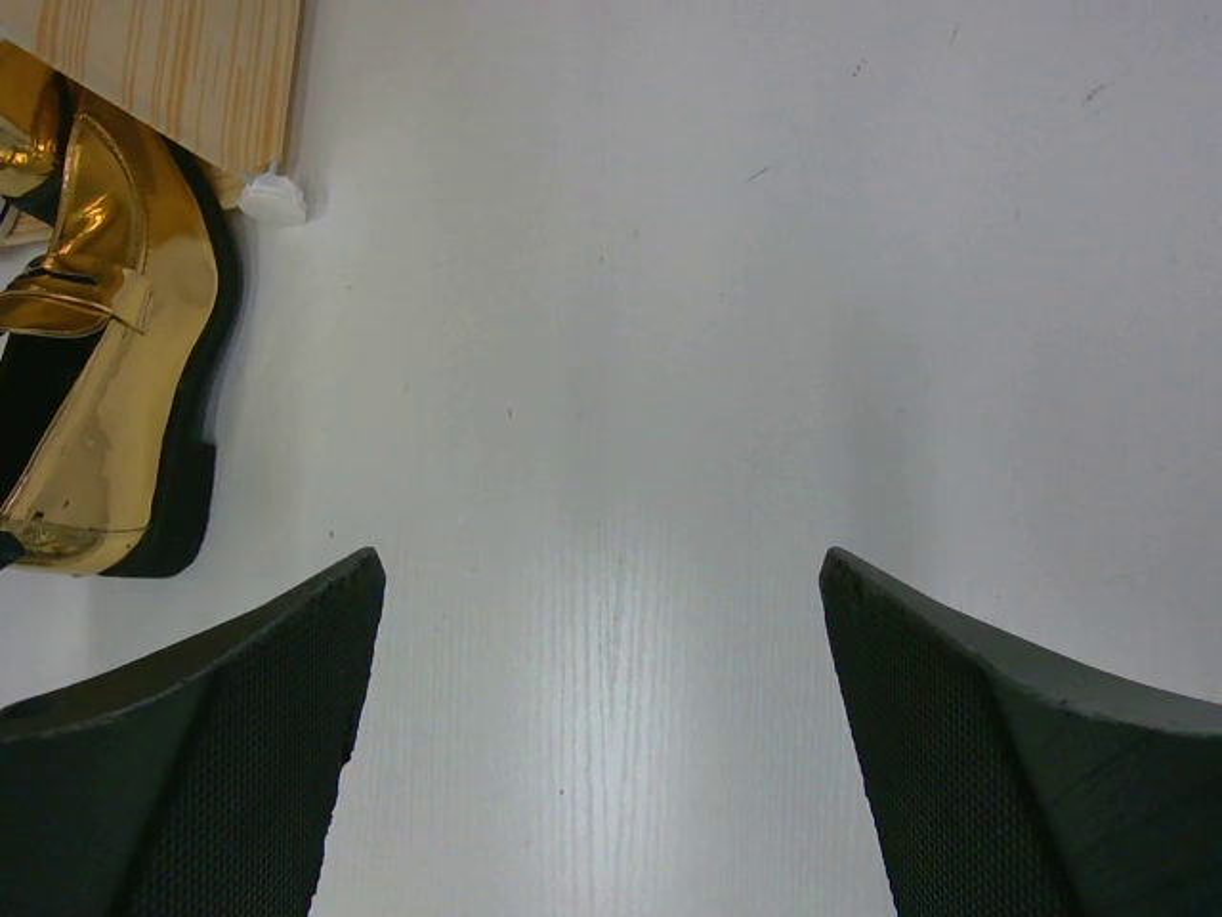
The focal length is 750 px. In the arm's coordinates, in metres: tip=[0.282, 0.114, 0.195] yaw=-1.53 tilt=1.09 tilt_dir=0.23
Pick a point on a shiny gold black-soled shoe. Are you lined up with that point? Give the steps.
Shiny gold black-soled shoe: at (117, 319)
Spot straight below the gripper: (753, 586)
Offset right in the picture ≈ -0.305 m
Offset up in the picture ≈ 0.138 m
Picture right, in the arm's axes = (cos(yaw), sin(yaw)) = (cos(-1.53), sin(-1.53)) = (0.041, -0.999)
Picture up, in the arm's axes = (-sin(yaw), cos(yaw)) = (0.999, 0.041)
Move = offset right * picture right + offset up * picture up = -0.305 * (0.041, -0.999) + 0.138 * (0.999, 0.041) = (0.125, 0.310) m
Goal = tip + move = (0.282, 0.114) + (0.125, 0.310) = (0.407, 0.424) m
Length of the move = sqrt(0.125^2 + 0.310^2) = 0.334 m
Lined up (within 0.02 m)? 0.334 >= 0.02, so no
